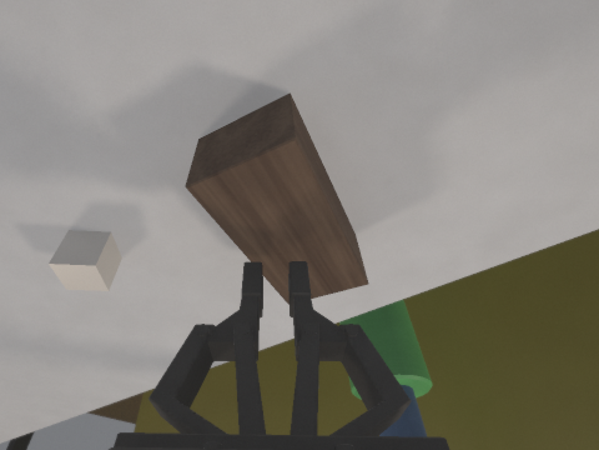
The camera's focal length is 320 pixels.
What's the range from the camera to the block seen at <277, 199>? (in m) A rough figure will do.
The distance from the camera to the block seen at <277, 199> comes out to 0.14 metres.
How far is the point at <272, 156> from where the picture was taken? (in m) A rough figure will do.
The z-distance from the camera to the point at <272, 156> is 0.12 metres.
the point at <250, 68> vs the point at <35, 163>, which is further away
Of the two, the point at <250, 68> and the point at <35, 163>, the farther is the point at <35, 163>.
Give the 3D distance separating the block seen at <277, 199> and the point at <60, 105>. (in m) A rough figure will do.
As the crow flies, the block seen at <277, 199> to the point at <60, 105> is 0.11 metres.
